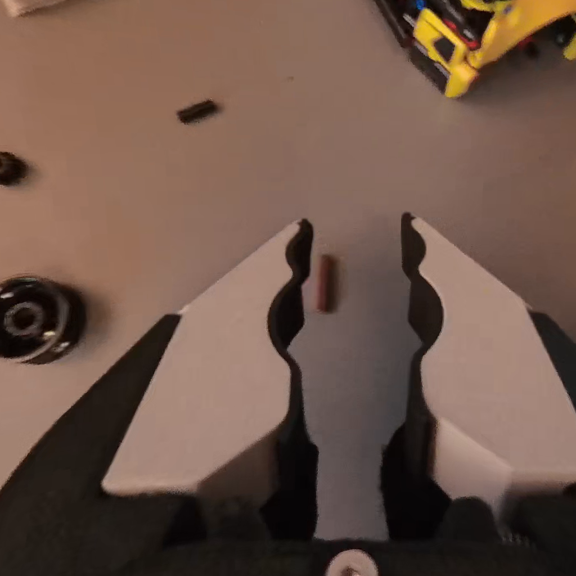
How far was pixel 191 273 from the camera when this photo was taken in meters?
0.189

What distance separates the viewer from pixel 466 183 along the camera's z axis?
0.188 m

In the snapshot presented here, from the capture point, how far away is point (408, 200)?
0.618 feet

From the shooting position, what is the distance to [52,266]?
0.633 feet

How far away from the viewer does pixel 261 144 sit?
199 mm

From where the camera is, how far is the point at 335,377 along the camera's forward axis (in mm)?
175

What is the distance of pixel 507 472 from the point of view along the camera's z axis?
0.201 feet

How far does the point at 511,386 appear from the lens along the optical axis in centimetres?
7.3

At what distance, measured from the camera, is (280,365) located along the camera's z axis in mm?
84
